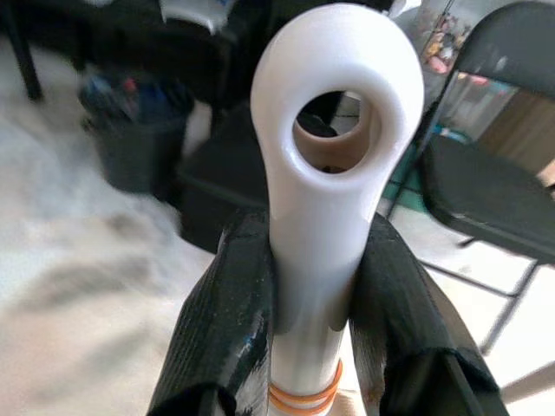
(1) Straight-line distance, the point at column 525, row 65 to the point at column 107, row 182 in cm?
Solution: About 109.7 centimetres.
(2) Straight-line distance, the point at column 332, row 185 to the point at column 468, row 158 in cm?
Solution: About 97.1 centimetres.
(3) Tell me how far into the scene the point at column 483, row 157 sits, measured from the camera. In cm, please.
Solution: About 93.0 centimetres.
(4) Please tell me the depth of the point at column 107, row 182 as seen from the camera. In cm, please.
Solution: About 98.4 centimetres.
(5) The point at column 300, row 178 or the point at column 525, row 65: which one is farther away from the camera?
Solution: The point at column 525, row 65.
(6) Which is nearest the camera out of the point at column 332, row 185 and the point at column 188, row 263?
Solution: The point at column 332, row 185.
